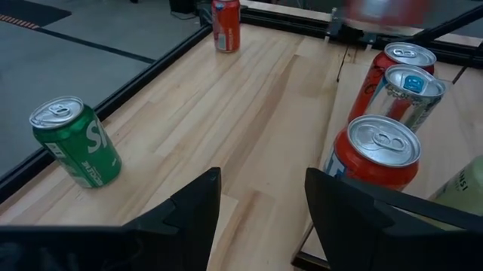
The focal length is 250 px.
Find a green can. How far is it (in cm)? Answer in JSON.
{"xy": [69, 132], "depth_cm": 27.1}
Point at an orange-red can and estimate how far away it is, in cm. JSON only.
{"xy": [223, 38], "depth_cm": 58.1}
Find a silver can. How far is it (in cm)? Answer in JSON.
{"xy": [410, 91], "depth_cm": 21.6}
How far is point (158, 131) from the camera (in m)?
0.426
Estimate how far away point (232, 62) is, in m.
0.581
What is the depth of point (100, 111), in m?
0.438
